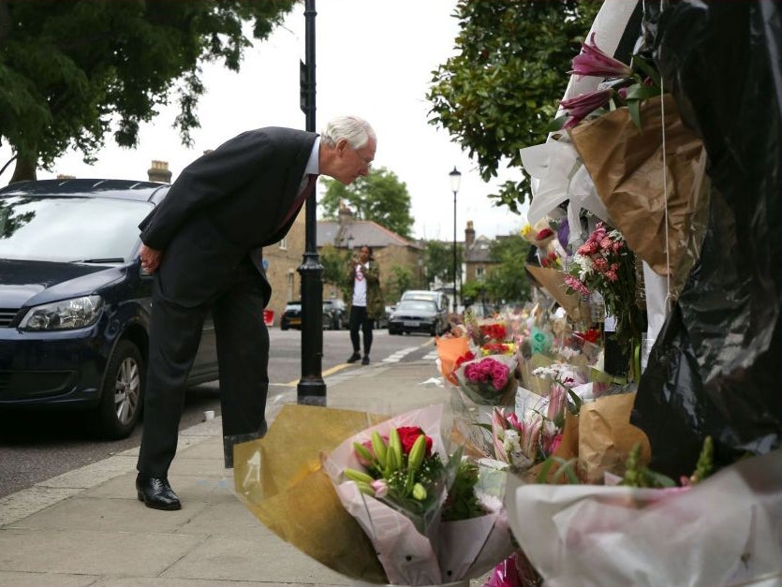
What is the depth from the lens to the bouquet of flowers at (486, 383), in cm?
471.1
